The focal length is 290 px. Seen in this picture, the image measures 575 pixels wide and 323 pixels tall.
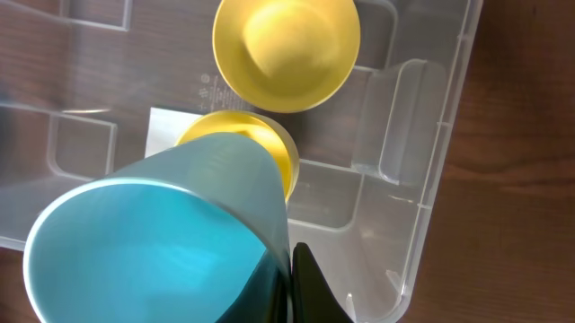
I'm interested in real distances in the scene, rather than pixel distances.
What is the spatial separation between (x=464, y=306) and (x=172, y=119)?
377 mm

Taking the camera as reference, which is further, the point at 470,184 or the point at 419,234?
the point at 470,184

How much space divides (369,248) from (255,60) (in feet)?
0.748

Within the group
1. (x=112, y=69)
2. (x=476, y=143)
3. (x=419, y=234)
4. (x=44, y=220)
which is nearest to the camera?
(x=44, y=220)

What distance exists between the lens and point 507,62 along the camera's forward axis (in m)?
0.285

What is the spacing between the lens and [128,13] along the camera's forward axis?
0.309 meters

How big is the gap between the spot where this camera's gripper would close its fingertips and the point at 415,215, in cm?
11.9

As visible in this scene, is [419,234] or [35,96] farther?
[35,96]

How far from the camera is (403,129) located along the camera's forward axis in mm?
212

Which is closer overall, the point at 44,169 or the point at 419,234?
the point at 419,234

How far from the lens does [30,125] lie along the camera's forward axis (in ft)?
1.100

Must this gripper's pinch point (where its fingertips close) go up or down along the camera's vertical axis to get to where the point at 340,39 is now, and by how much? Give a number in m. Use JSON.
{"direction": "up", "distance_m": 0.138}

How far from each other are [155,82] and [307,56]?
16.8 centimetres

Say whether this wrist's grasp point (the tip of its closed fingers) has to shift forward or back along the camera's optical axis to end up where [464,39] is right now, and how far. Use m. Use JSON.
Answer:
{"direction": "forward", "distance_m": 0.072}

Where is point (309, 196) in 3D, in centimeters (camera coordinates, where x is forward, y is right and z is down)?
(31.5, 2.7, 3.9)

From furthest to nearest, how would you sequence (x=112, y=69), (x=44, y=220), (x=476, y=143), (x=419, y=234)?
(x=112, y=69)
(x=476, y=143)
(x=419, y=234)
(x=44, y=220)

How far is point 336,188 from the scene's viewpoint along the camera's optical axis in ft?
1.022

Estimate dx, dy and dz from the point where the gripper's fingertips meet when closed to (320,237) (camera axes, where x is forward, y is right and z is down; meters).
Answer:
(0.224, 0.039, 0.050)

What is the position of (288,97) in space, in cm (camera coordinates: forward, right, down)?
(25.9, 0.4, -5.6)

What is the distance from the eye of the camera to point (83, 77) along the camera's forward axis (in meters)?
0.322

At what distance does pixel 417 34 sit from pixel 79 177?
0.400 m

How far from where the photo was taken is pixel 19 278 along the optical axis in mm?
356

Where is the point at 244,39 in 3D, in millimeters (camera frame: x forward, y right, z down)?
(254, -35, -106)

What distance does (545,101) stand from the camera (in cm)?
28.6

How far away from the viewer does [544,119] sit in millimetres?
288

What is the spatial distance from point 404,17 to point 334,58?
0.323 feet

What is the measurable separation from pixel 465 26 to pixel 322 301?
179mm
